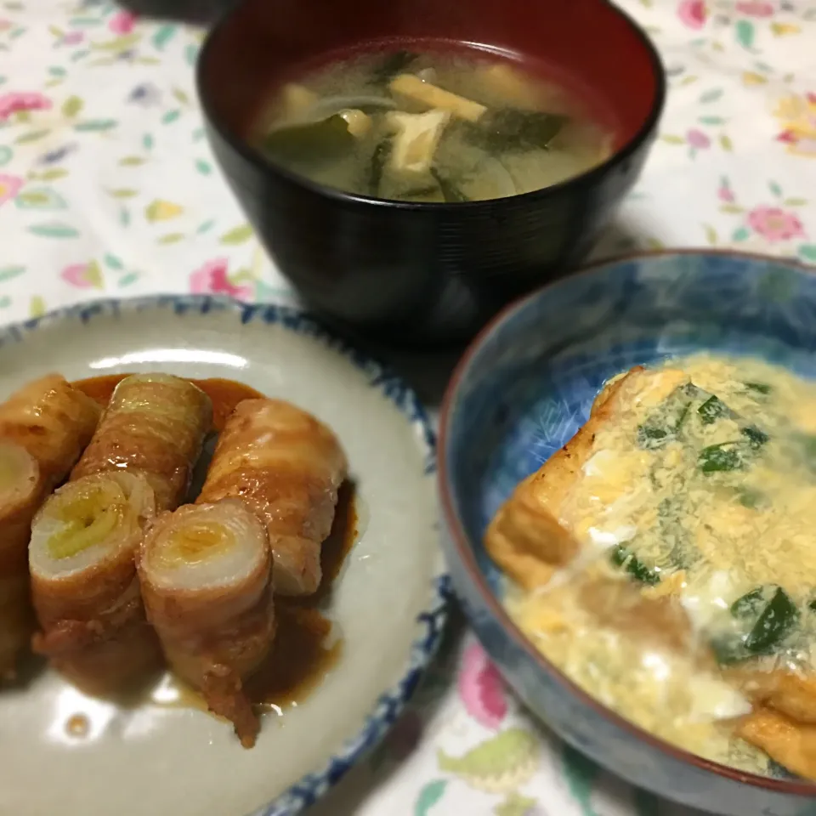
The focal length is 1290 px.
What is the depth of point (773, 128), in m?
0.409
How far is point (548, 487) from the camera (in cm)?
26.4
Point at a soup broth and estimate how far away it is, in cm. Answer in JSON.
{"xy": [430, 128], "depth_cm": 31.4}
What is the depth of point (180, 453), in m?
0.292
